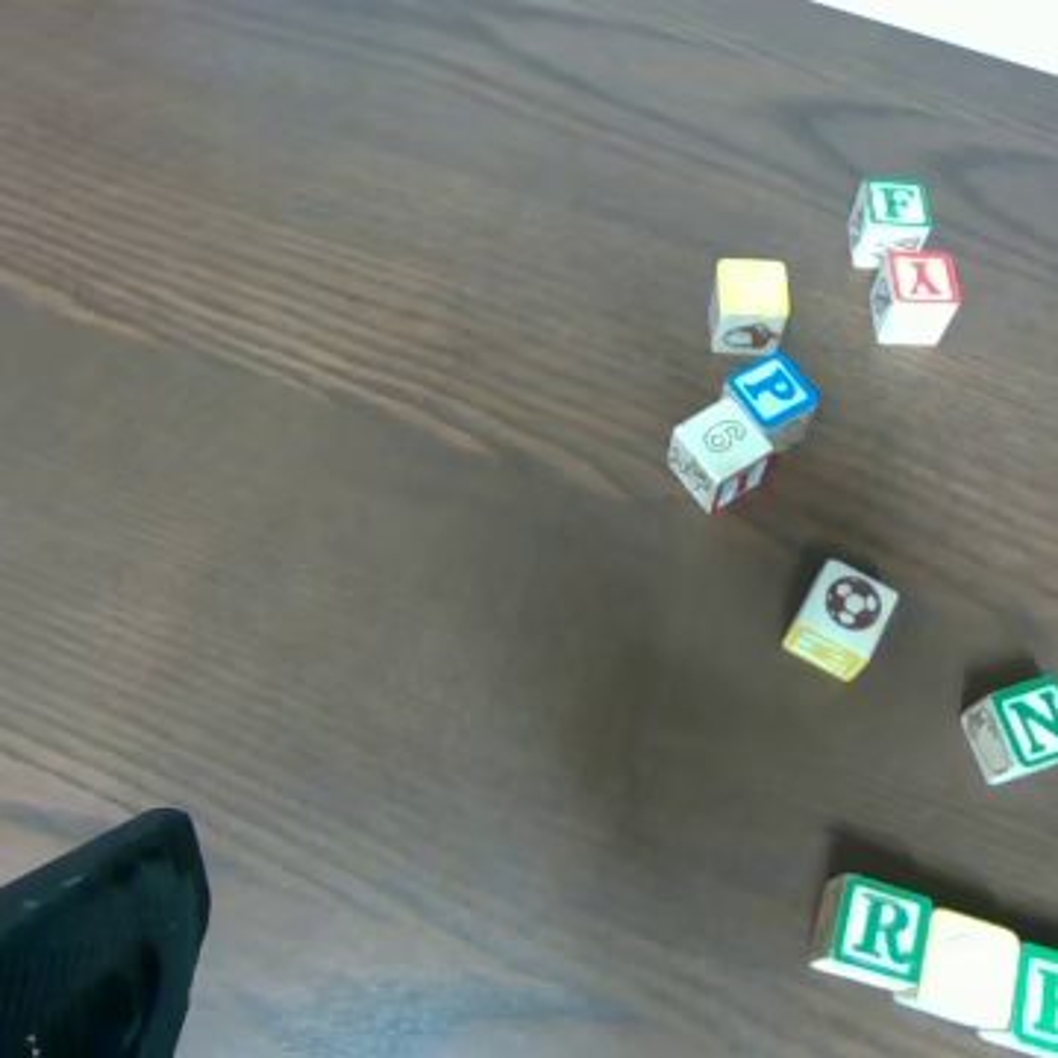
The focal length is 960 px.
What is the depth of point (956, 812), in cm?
35.7
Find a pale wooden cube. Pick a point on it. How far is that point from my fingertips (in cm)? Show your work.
Where the fingertips would meet: at (655, 868), depth ≈ 9.5 cm
Pale wooden cube: at (844, 615), depth ≈ 35.4 cm
Forward = object depth − fingertip depth = 35.4 − 9.5 = 25.9 cm
Right of the fingertips ≈ 6.7 cm
Down from the fingertips ≈ -0.2 cm
Straight-line distance = √(forward² + right² + down²) = √(25.9² + 6.7² + (-0.2)²) = 26.8 cm
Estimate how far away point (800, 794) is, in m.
0.35
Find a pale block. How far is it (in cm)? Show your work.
Position in the image: (753, 280)
Opposite edges: (712, 307), (789, 307)
Size in pixels = 789 − 712 = 77 px
Actual size ≈ 3.3 cm
Depth = focal length × actual size ÷ size in pixels = 960 × 3.3 ÷ 77 = 41.1 cm
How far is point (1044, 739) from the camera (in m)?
0.34
